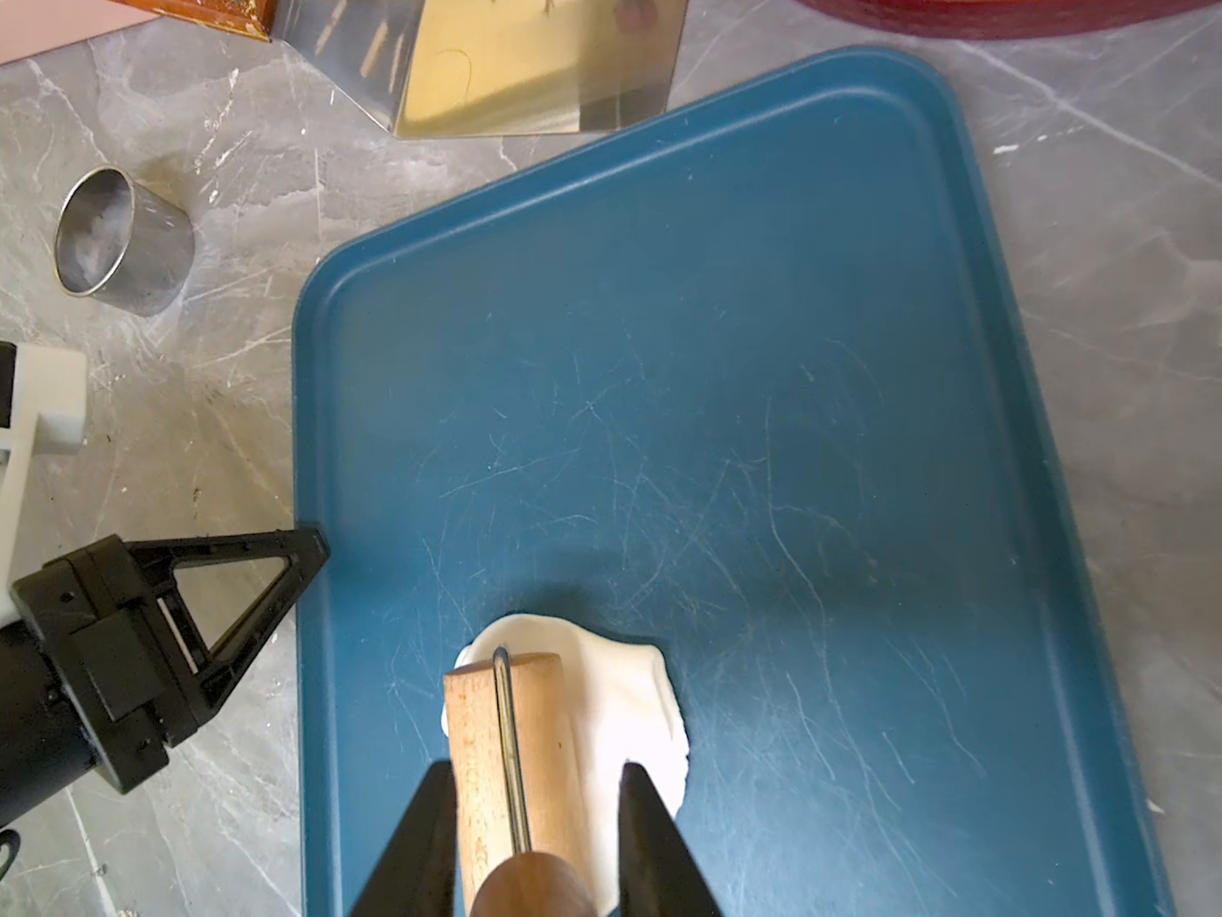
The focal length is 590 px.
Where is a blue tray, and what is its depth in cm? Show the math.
Position in the image: (669, 408)
Edge pixels: (322, 527), (1068, 512)
Apparent size = √((1068 - 322)² + (527 - 512)²) = 746 px
True size ≈ 26.6 cm
Distance = focal length × true size / apparent size = 590 × 26.6 / 746 = 21.0 cm
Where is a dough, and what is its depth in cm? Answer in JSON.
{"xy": [628, 722], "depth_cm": 20.0}
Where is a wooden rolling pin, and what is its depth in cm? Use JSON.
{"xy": [529, 904], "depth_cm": 7.0}
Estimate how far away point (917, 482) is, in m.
0.182
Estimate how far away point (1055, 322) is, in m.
0.177
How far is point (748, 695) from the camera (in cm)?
19.1
